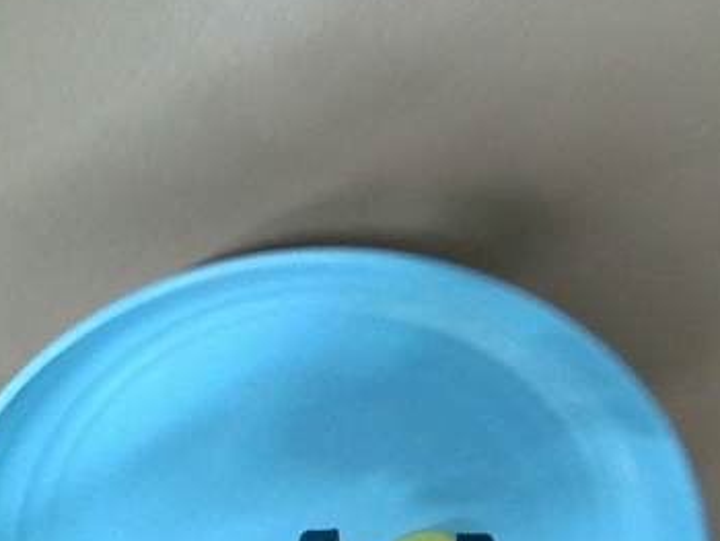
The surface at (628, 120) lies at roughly 0.197 m from the camera.
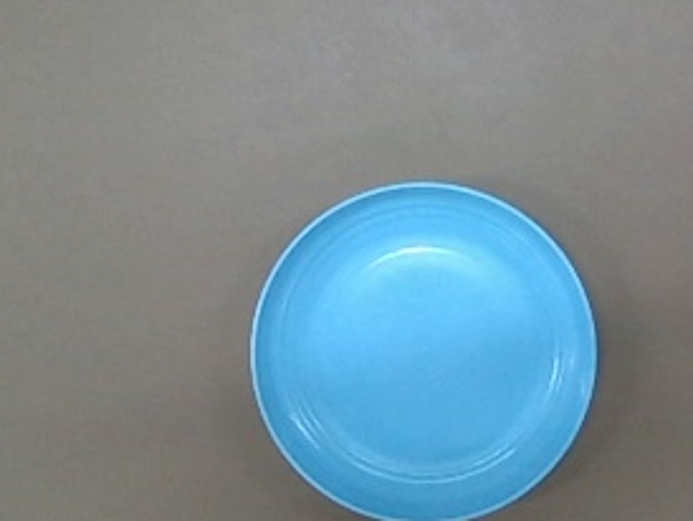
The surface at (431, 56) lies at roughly 0.569 m from the camera.
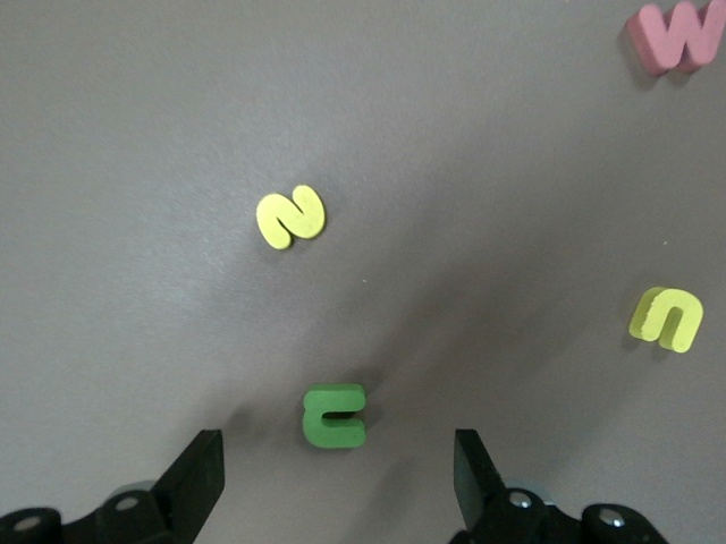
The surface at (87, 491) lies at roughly 0.170 m from the camera.
